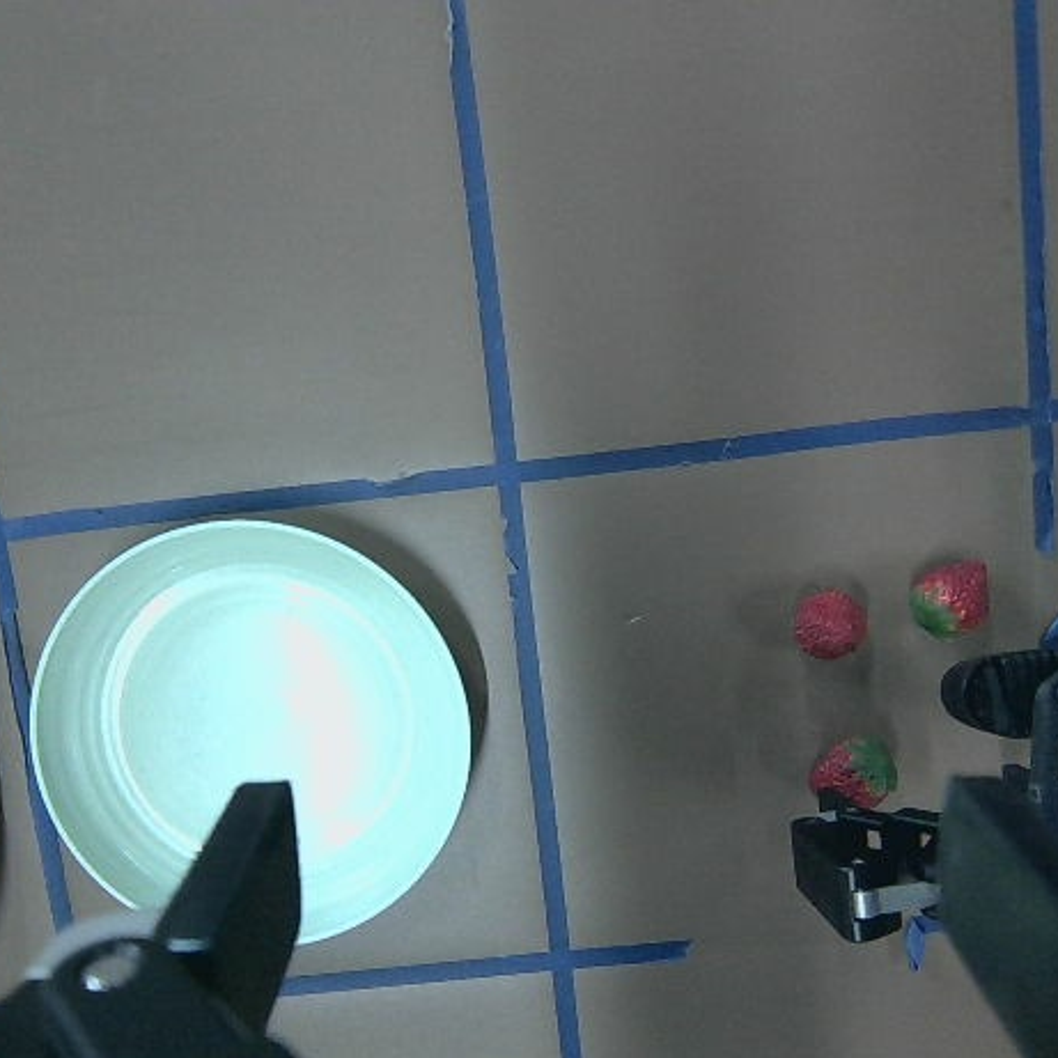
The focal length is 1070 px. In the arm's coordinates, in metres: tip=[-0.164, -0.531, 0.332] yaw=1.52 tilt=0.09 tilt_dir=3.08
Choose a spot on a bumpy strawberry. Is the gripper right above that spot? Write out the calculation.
Bumpy strawberry: pixel (951, 595)
Going straight down, the gripper lands at: (582, 544)
Gap right in the picture ≈ 0.158 m
Gap up in the picture ≈ -0.021 m
Picture right, in the arm's axes = (cos(yaw), sin(yaw)) = (cos(1.52), sin(1.52)) = (0.051, 0.999)
Picture up, in the arm's axes = (-sin(yaw), cos(yaw)) = (-0.999, 0.051)
Move = gap right × picture right + gap up × picture up = 0.158 × (0.051, 0.999) + (-0.021) × (-0.999, 0.051) = (0.029, 0.157) m
Target = tip + move = (-0.164, -0.531) + (0.029, 0.157) = (-0.135, -0.374) m
Distance to move = √(0.029² + 0.157²) = 0.160 m
Lined up (within 0.02 m)? 0.160 ≥ 0.02, so no
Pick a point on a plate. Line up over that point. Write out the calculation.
Plate: pixel (237, 652)
Going straight down, the gripper lands at: (582, 544)
Gap right in the picture ≈ -0.158 m
Gap up in the picture ≈ -0.047 m
Picture right, in the arm's axes = (cos(yaw), sin(yaw)) = (cos(1.52), sin(1.52)) = (0.051, 0.999)
Picture up, in the arm's axes = (-sin(yaw), cos(yaw)) = (-0.999, 0.051)
Move = gap right × picture right + gap up × picture up = -0.158 × (0.051, 0.999) + (-0.047) × (-0.999, 0.051) = (0.039, -0.160) m
Target = tip + move = (-0.164, -0.531) + (0.039, -0.160) = (-0.125, -0.691) m
Distance to move = √(0.039² + (-0.160)²) = 0.165 m
Lined up to begin with (within 0.02 m)? 0.165 ≥ 0.02, so no
